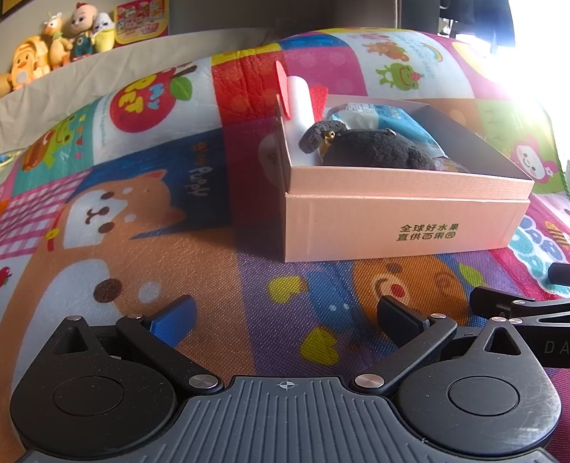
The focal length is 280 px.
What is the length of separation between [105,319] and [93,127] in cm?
33.2

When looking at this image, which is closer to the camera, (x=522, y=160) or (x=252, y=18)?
(x=522, y=160)

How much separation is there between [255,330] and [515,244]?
242 millimetres

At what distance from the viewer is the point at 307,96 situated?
0.235m

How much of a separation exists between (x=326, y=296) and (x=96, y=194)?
26.5cm

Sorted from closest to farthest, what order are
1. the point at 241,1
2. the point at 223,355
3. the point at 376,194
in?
the point at 223,355, the point at 376,194, the point at 241,1

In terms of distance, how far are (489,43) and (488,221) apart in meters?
1.564

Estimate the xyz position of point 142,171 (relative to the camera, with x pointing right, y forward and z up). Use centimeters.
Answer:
(-17.0, 30.0, 7.2)

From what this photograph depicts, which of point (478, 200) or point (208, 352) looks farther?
point (478, 200)

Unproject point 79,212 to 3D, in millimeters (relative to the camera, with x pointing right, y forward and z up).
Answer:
(-211, 233, 19)

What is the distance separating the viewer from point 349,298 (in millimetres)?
160

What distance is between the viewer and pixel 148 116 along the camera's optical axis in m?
0.330

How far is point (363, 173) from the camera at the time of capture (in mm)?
146

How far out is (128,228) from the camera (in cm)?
21.2

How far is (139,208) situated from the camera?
0.777 feet

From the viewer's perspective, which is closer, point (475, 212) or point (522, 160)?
point (475, 212)

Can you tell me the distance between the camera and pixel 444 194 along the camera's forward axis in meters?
0.156

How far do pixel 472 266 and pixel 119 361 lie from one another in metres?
0.221

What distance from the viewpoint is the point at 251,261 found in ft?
0.608

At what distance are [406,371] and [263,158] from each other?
0.928ft

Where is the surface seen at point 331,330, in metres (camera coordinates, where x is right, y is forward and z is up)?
(0.025, 0.143, -0.053)

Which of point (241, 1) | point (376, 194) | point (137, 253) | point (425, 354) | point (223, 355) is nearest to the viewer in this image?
point (425, 354)

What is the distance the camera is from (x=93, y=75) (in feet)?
2.436
